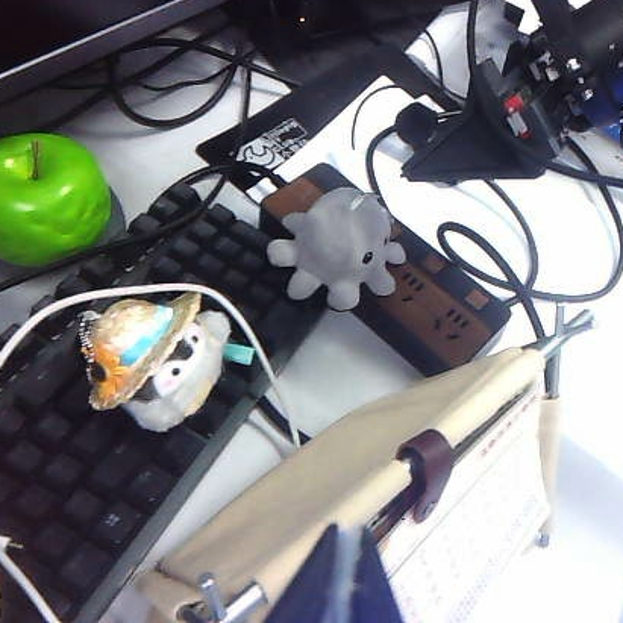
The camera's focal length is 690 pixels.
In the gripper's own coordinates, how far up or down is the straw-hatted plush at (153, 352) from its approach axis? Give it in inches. Down: 5.0 in.
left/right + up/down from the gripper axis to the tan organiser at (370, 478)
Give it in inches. Left: 0.4 in / down: 5.0 in.
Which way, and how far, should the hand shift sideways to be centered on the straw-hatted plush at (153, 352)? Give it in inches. Left: 4.8 in.
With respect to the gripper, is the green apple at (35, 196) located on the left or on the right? Left.
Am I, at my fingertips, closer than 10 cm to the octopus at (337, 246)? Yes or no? No.
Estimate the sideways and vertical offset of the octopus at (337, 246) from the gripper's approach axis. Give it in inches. Left: 1.7 in / down: 4.9 in.
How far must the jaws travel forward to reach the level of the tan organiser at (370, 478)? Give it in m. 0.131 m.
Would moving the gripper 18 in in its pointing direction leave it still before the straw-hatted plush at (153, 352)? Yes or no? No.
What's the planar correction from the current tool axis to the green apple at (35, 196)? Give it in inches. Left: 8.4 in / down: 3.2 in.
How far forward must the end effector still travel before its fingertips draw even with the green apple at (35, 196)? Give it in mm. 301 mm.
